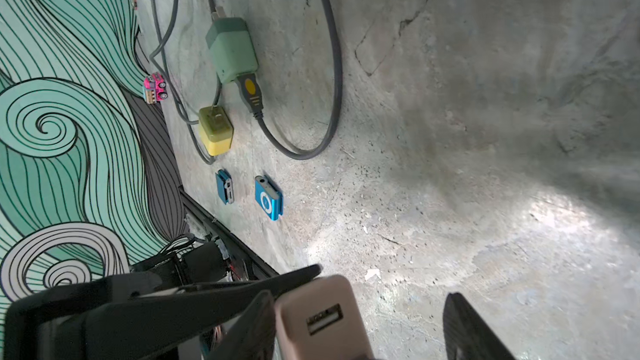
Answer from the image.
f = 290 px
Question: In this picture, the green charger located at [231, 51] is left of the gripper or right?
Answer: left

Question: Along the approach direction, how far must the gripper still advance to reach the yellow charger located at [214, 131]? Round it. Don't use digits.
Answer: twenty-five centimetres

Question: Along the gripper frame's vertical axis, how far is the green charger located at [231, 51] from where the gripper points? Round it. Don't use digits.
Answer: up: four centimetres

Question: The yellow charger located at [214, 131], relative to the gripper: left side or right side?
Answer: left

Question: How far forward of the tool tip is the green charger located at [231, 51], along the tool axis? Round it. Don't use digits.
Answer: twenty centimetres

